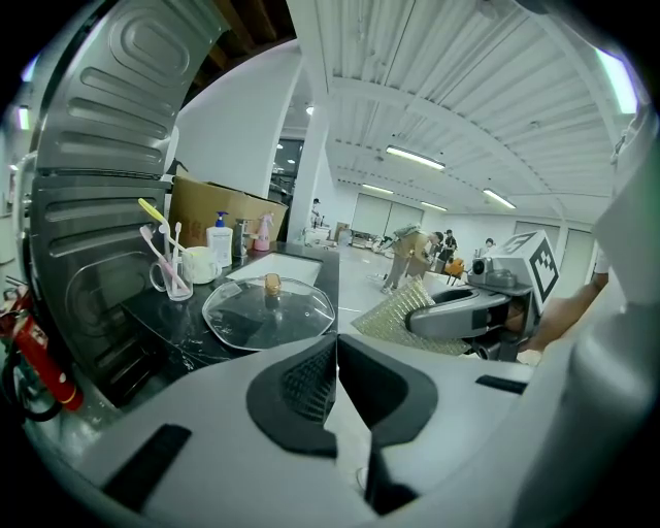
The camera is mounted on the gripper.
Prompt: Can you see whether point (282, 230) or point (466, 244) is farther from the camera?
Response: Point (466, 244)

Prompt: Is distance camera to point (451, 147) smaller than 1 m? Write 1 for yes and 0 for no.
Response: 0

Prompt: Distance of point (411, 158) relative to point (367, 301)?
Response: 2.76 m

Prompt: Give me the depth of point (411, 158).
Response: 2.45 m

Prompt: What distance is point (430, 141) from the camera at?
Response: 2.16 m

